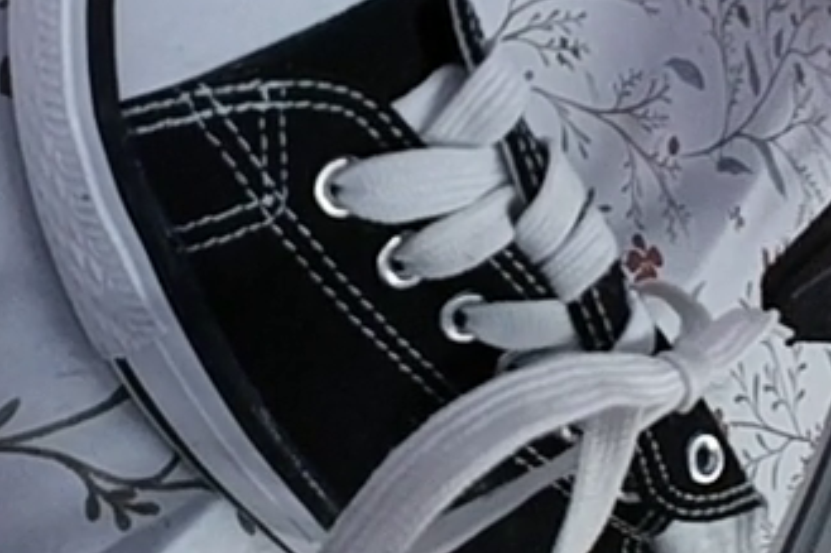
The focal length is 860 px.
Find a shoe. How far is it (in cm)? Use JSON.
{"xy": [354, 286], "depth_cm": 13.3}
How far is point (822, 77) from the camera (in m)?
0.394
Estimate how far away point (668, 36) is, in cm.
28.9
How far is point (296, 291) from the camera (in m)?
0.128
